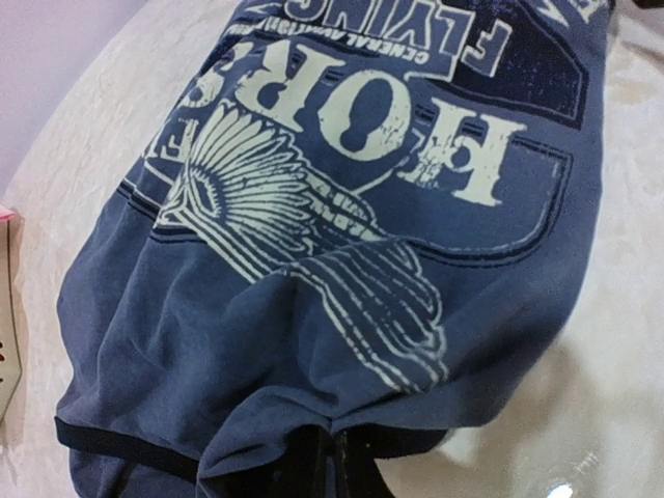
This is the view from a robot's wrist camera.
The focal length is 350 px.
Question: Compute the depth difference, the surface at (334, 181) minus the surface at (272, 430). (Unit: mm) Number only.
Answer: 31

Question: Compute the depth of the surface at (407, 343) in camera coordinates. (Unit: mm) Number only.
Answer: 91

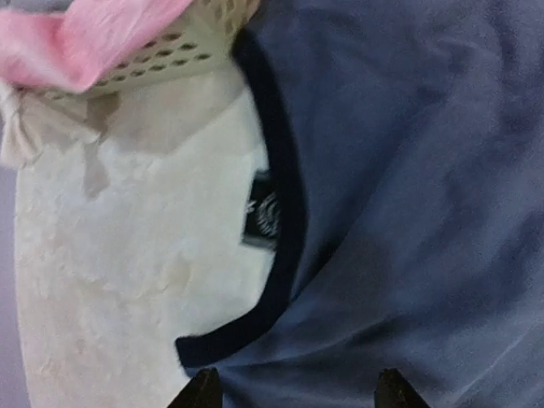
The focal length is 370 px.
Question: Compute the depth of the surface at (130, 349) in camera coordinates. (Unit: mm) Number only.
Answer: 219

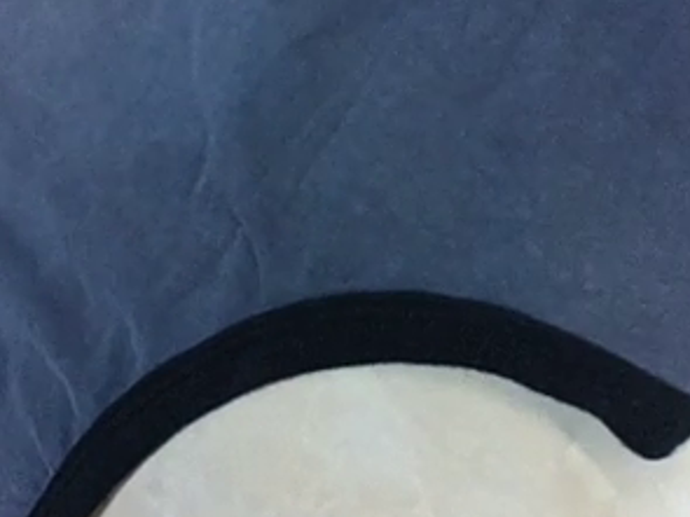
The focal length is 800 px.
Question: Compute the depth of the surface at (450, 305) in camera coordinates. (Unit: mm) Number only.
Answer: 163

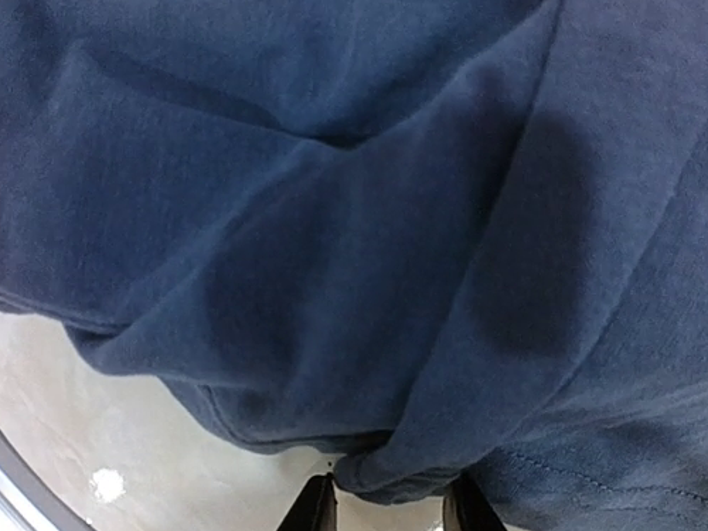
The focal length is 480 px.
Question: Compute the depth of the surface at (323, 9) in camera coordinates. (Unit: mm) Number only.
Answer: 70

